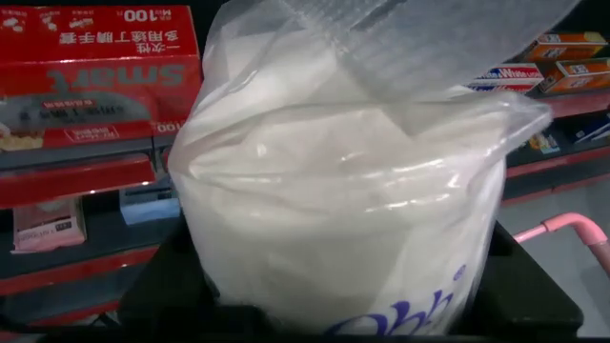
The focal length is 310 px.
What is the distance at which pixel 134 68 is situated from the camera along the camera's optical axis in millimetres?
271

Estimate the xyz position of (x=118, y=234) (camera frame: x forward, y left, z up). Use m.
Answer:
(0.715, 0.420, -0.140)

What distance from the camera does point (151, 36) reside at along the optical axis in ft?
0.91

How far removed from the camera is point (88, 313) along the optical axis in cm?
96.1

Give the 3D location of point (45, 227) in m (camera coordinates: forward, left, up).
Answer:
(0.653, 0.536, -0.112)

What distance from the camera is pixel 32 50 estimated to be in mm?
246

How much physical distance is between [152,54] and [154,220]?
0.56 m

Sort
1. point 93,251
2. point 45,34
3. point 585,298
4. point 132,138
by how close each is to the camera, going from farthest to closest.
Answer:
point 585,298 → point 93,251 → point 132,138 → point 45,34

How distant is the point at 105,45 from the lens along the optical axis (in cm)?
26.3

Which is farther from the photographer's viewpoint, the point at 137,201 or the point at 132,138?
the point at 137,201

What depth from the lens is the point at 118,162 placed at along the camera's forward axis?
13.90 inches

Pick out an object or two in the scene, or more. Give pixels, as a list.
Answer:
- pink cart handle [580, 225]

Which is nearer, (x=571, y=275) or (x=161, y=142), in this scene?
(x=161, y=142)

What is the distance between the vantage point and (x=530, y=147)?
3.475 ft

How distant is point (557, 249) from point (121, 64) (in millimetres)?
1903

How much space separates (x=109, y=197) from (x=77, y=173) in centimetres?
44.9

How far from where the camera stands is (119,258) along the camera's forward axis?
711 mm

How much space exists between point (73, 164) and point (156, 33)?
17.5cm
